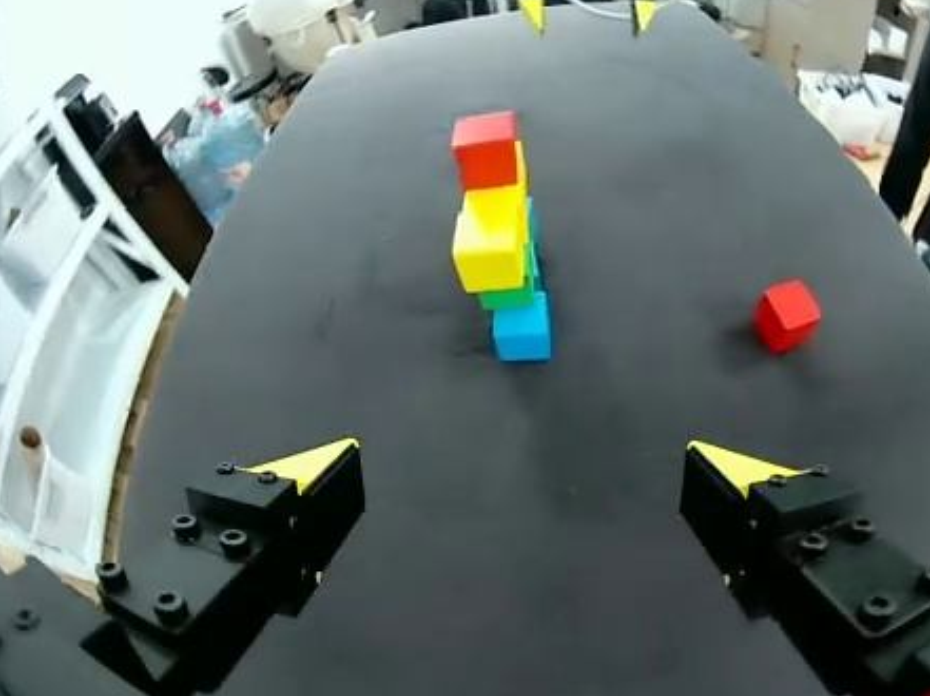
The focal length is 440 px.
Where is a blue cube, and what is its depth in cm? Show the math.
Position in the image: (521, 330)
Edges: (492, 331), (549, 326)
Span in pixels = sqrt((549 - 492)^2 + (331 - 326)^2) = 57 px
Real span: about 3.2 cm
Distance = focal length * real span / span in pixels = 440 * 3.2 / 57 = 24.7 cm
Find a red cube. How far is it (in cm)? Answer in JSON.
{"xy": [787, 308], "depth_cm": 23.1}
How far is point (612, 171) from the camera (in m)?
0.371
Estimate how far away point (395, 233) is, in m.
0.358
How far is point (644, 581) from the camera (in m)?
0.179
